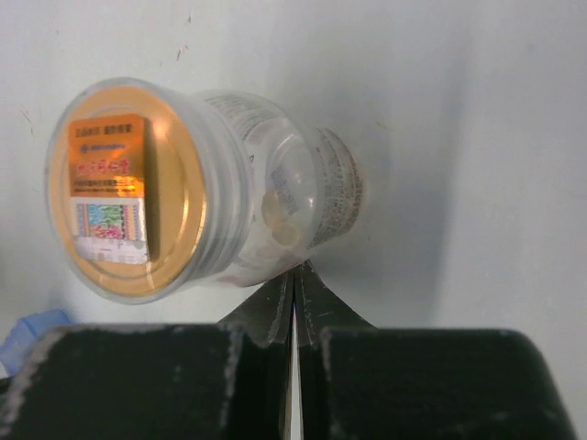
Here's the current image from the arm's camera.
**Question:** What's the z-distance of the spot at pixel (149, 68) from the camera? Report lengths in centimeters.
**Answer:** 17.4 cm

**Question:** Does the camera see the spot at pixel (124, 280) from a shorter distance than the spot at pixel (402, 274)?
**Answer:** Yes

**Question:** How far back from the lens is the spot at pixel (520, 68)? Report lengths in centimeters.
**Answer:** 11.4 cm

